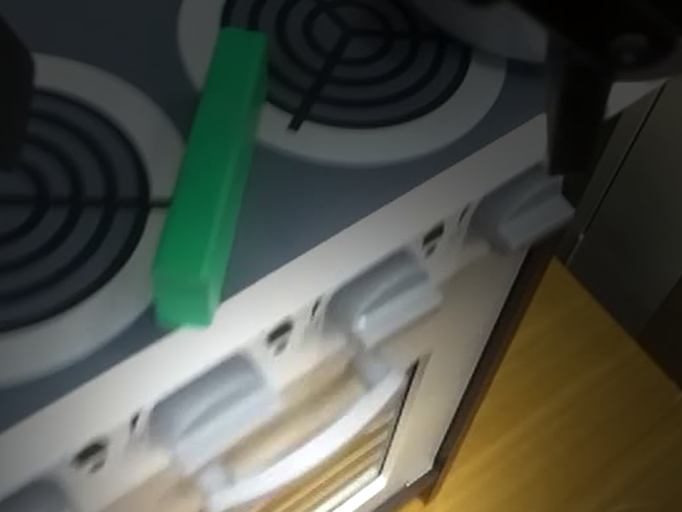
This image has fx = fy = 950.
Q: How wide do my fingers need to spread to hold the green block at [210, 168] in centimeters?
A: 1.9
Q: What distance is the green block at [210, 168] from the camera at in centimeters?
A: 27.2
